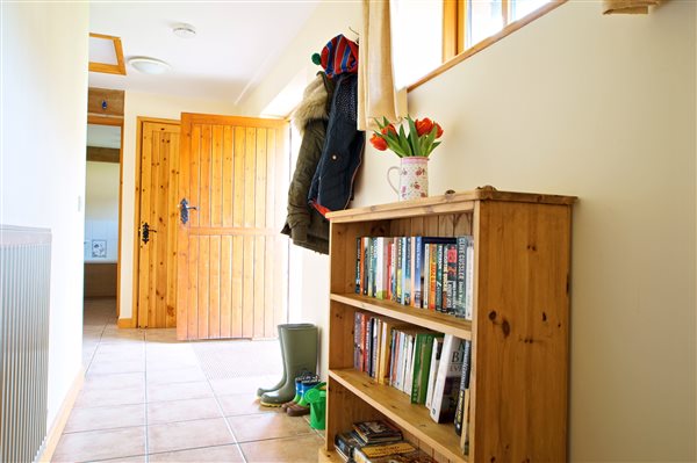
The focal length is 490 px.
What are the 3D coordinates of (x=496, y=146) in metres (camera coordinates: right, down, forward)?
(0.44, -0.25, 1.48)

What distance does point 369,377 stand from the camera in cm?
186

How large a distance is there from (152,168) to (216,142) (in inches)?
42.6

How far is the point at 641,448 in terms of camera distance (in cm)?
106

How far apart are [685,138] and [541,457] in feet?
2.55

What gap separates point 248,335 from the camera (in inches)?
168

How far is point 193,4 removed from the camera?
3018 mm

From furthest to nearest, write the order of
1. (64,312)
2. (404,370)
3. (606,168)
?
(64,312), (404,370), (606,168)

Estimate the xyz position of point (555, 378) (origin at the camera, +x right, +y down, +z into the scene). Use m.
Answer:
(0.50, 0.36, 1.20)

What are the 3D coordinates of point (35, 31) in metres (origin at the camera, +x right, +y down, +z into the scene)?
(-1.06, -0.68, 1.67)

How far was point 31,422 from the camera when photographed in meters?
1.49

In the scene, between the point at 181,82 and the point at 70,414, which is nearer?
the point at 70,414

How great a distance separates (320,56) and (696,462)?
2.18 meters

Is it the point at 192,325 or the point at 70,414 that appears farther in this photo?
the point at 192,325

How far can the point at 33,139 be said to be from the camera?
1665mm

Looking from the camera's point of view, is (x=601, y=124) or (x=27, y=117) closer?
(x=601, y=124)

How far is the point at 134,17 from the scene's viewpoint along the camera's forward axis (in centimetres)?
322

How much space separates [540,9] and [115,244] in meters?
8.02

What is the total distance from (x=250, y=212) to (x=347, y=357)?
2.58 metres

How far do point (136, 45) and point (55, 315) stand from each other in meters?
2.36

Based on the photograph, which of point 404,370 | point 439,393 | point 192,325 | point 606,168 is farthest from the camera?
point 192,325

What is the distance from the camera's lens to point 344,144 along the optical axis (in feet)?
7.58

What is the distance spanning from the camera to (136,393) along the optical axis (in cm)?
279
